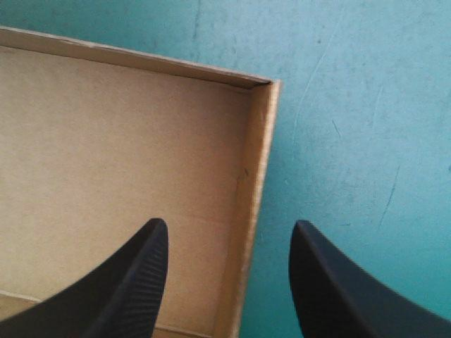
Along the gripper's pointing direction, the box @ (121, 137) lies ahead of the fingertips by one hundred twenty-two millimetres.
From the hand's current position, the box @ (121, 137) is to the left.
